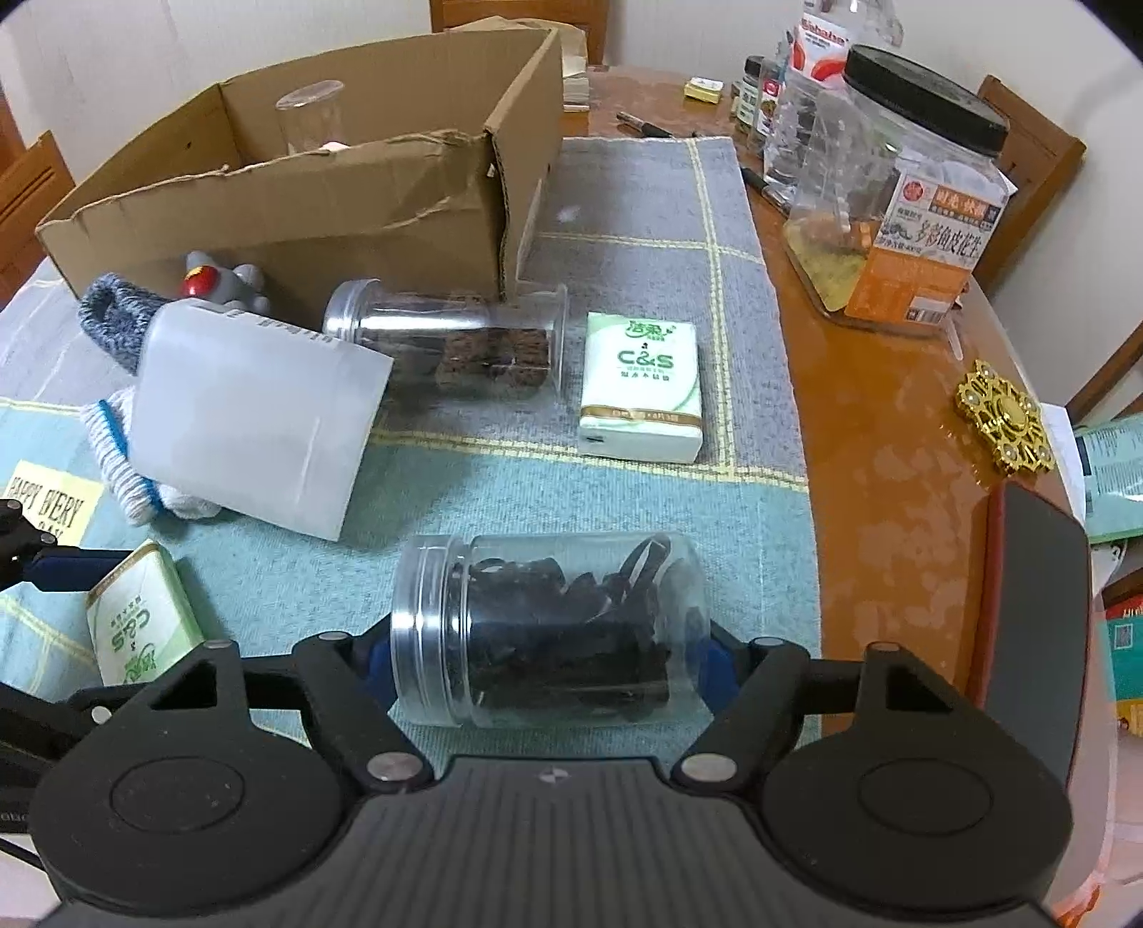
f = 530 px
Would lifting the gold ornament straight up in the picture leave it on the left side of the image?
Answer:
no
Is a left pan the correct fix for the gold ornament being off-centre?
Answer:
no
